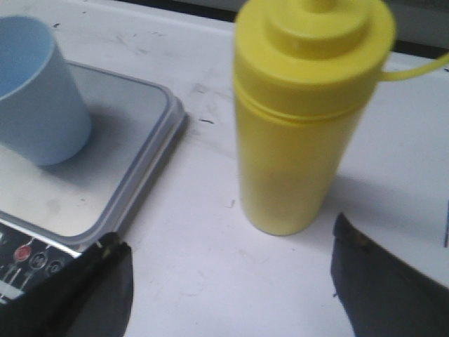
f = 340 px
Input: Tell me the sideways distance I'd have to cover to line up with the bottle. [millimeters]
Output: right by 28 mm
Input: I'm aiming for the cup @ (45,122): left or right from here?
Output: left
Input: What's the depth of the bottle in this frame? [millimeters]
Output: 124 mm
Input: how far do the fingers have to go forward to get to the cup @ (45,122)
[millimeters]
Output: 115 mm
Input: Say whether I should move up or down, in my camera's view, to point at the cup @ (45,122).
Output: up
